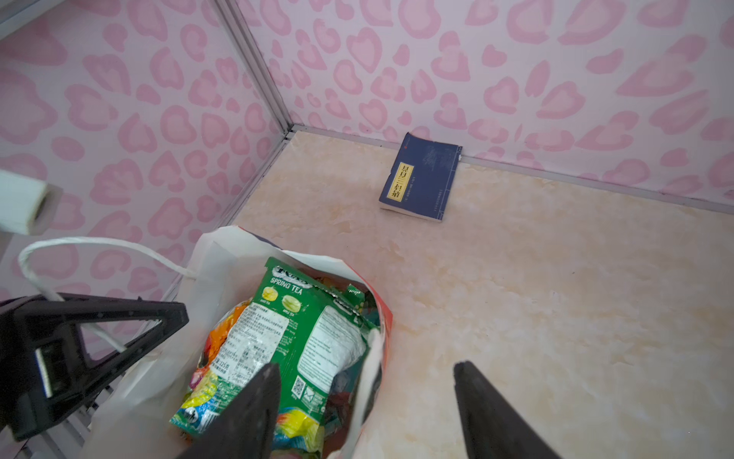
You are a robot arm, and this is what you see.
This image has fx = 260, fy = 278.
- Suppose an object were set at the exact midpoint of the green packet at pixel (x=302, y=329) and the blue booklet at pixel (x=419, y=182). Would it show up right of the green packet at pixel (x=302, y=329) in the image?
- Yes
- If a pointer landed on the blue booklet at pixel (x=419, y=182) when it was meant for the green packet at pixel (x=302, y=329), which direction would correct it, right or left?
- Left
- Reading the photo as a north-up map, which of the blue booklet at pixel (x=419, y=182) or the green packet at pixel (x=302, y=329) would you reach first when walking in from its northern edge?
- The blue booklet
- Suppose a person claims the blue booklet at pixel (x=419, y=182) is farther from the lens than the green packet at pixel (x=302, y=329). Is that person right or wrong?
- Right
